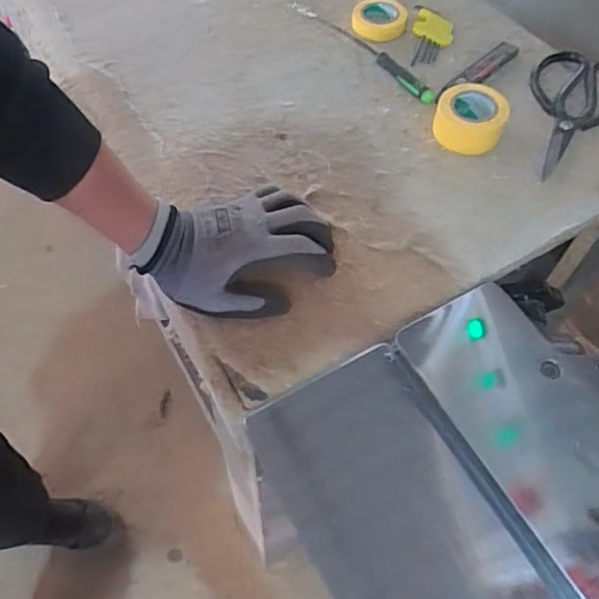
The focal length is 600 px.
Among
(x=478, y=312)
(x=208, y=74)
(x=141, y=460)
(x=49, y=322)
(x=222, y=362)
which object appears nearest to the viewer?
(x=222, y=362)

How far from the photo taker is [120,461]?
4.667 ft

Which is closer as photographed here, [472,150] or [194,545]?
[472,150]

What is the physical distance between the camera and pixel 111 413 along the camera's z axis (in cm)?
148.1

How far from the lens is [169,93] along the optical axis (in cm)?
64.9

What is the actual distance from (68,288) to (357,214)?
1259 millimetres

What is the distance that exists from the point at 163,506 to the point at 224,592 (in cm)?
21.8

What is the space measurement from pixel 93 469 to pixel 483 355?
98.4cm

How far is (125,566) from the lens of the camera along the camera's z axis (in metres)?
1.260

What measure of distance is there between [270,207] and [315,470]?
0.779 ft

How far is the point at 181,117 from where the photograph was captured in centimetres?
63.3

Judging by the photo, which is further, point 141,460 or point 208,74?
point 141,460

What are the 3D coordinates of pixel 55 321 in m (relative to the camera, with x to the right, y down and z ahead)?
(-0.662, 0.058, 1.592)

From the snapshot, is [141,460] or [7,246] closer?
[141,460]

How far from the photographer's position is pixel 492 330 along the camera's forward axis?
0.844 metres

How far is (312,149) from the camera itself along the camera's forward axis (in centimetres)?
61.1

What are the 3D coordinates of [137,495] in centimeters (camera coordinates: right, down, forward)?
(-37.1, 44.0, 139.4)

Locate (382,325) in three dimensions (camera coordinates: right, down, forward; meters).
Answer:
(0.067, 0.020, 0.511)

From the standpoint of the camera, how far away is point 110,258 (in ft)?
5.320

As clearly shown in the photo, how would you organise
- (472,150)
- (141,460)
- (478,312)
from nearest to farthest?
(472,150)
(478,312)
(141,460)

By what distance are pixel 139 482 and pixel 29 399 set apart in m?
0.360

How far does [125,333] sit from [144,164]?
998 millimetres

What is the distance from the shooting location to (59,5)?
72.5 cm
